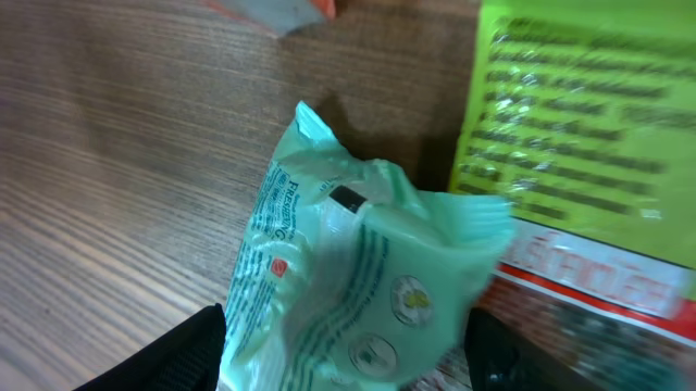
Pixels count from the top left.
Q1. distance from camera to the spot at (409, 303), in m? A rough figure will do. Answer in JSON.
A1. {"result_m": 0.08}

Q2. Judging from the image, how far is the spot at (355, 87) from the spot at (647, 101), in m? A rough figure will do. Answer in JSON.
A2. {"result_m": 0.08}

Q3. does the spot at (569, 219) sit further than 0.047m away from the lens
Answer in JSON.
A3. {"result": true}

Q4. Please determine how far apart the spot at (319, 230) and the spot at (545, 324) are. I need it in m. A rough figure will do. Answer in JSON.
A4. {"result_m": 0.06}

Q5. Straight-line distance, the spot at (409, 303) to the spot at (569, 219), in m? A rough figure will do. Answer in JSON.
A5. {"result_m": 0.04}

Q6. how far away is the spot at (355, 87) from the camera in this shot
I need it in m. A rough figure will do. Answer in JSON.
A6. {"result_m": 0.12}

